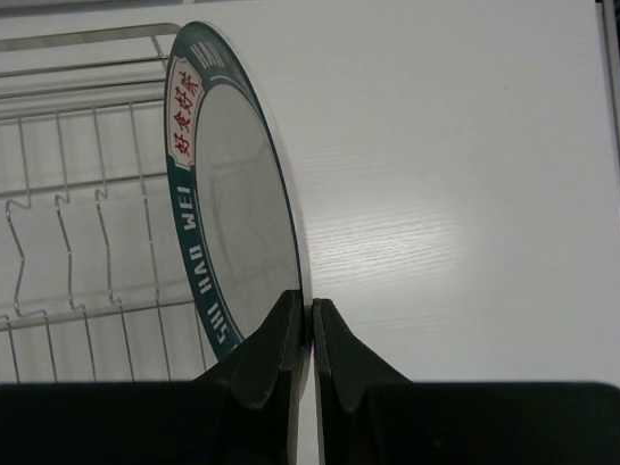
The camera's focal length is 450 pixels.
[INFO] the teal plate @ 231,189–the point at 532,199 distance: 12.9 inches
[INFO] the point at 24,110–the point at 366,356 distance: 16.1 inches
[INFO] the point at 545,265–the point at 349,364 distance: 15.5 inches
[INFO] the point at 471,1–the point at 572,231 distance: 9.3 inches
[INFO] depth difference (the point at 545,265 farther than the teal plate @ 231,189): 8.5 inches
